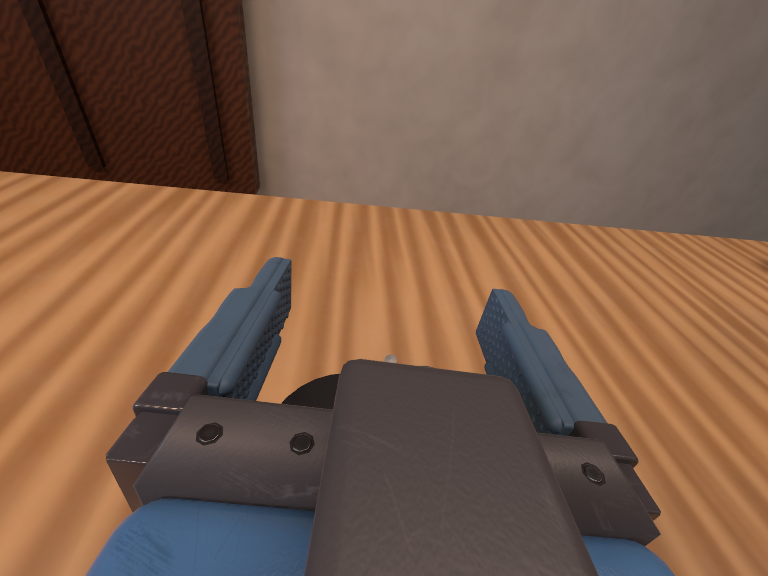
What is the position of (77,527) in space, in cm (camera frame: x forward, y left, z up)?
(22.4, 21.3, -16.7)

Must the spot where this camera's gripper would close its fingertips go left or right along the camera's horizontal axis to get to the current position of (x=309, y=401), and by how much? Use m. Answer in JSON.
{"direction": "left", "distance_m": 0.032}

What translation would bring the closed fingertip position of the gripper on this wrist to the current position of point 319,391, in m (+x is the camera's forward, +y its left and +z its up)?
(-0.030, 0.028, -0.036)

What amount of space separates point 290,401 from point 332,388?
17 millimetres

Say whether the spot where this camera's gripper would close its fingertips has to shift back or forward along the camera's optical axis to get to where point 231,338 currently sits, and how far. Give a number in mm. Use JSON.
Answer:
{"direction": "back", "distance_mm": 60}

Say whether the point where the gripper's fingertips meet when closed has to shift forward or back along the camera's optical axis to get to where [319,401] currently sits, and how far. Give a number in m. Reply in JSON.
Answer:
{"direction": "back", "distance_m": 0.033}

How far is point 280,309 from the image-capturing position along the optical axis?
14.0 centimetres

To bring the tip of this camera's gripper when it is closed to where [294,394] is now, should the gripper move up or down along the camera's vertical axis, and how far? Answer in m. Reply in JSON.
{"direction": "down", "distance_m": 0.037}

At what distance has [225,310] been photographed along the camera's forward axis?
0.357ft

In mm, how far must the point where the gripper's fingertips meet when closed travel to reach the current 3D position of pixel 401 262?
389

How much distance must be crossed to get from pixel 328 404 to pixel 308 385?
0.039ft

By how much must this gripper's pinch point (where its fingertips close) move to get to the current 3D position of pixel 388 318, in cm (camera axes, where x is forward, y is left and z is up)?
(27.4, -0.3, -3.6)

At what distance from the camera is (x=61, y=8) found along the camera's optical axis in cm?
146.5

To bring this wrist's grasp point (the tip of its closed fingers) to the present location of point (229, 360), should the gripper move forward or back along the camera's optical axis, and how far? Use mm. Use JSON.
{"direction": "back", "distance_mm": 67}

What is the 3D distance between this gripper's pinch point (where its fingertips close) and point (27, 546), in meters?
0.296

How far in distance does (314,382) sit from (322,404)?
1.1 cm

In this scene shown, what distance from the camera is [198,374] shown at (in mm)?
85

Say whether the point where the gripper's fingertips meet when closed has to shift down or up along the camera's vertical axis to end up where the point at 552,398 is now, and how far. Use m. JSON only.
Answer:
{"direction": "down", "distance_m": 0.029}

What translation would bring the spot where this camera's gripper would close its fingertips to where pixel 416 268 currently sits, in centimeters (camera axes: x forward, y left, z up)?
(37.7, -5.1, 3.7)

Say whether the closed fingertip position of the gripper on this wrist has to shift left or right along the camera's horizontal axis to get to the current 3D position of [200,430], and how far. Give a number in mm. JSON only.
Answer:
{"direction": "left", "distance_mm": 38}
